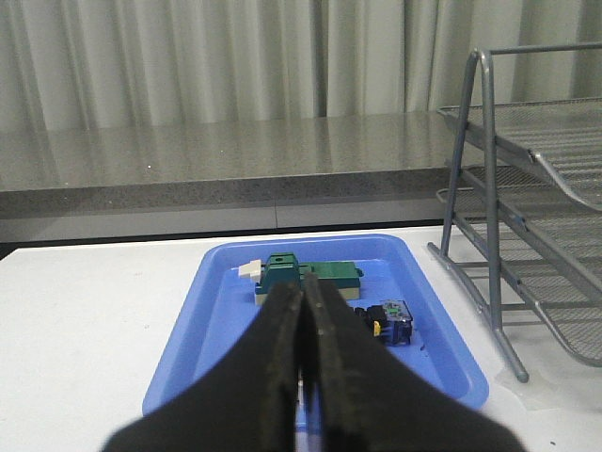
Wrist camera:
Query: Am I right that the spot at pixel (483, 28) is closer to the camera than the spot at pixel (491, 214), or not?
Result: no
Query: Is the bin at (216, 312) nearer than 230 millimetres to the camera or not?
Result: no
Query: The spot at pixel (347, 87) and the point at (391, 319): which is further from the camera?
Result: the spot at pixel (347, 87)
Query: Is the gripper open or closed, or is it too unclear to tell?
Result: Too blurry to tell for sure
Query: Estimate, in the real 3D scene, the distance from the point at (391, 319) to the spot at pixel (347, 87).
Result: about 932 millimetres
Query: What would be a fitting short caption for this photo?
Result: A blue tray holding a few small parts sits on a white surface beside a wire rack.
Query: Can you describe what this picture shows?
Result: A blue tray with dark green and black parts lies on a white surface, with a grey metal wire rack at the right, a speckled grey ledge and pale vertical panels behind, and a dark blurry shape in the foreground.
